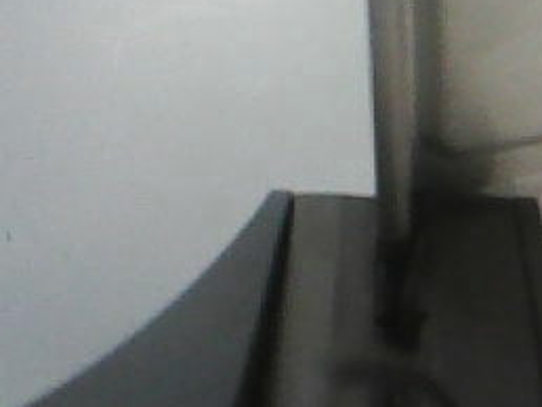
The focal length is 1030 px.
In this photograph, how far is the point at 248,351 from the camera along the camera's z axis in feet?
0.293

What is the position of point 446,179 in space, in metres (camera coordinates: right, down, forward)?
(0.021, -0.003, 0.124)

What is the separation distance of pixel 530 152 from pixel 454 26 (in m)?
0.021

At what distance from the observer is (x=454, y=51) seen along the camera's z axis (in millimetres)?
118

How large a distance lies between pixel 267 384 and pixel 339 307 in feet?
0.051

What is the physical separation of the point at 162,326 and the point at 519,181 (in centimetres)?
5.3

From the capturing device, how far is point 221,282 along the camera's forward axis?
0.105m

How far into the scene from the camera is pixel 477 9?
116 millimetres

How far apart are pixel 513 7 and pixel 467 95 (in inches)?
0.46

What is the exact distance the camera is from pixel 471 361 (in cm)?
8.9

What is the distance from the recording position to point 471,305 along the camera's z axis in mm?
99

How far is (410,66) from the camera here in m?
0.117

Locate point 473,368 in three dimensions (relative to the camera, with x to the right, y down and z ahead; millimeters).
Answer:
(17, 14, 89)

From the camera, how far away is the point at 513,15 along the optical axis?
0.387 ft

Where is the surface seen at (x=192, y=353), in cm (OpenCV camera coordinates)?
(-0.6, 1.2, 9.0)

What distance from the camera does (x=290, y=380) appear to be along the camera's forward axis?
93 mm
